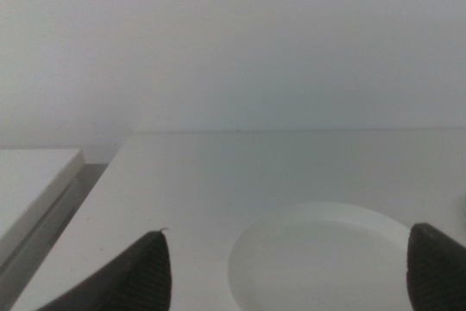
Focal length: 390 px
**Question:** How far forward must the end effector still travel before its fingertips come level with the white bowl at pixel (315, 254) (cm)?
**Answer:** About 22.4cm

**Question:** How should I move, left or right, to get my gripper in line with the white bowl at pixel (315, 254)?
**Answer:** Right

